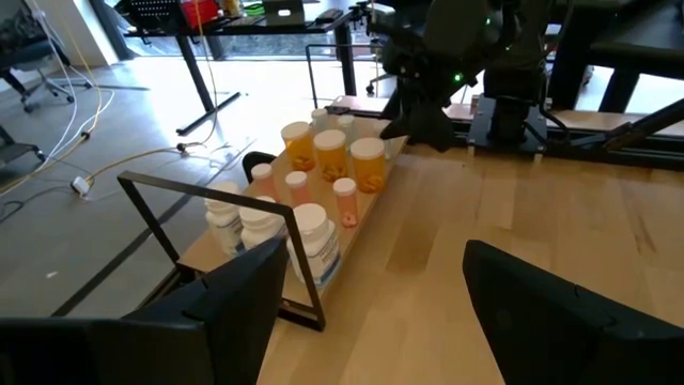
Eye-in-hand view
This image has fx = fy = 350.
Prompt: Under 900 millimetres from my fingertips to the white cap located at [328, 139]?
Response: Yes.

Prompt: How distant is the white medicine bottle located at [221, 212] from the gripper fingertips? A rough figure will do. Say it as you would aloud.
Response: Three hundred ten millimetres.

